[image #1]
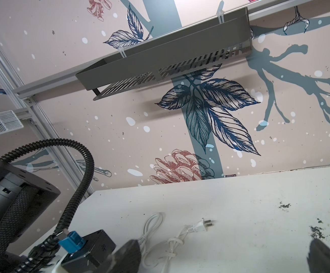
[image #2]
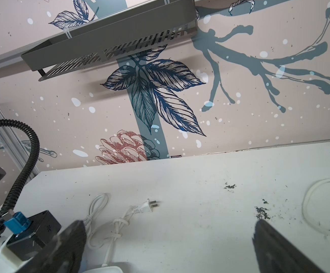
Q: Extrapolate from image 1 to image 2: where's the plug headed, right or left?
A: Left
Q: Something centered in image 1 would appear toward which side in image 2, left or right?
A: Left
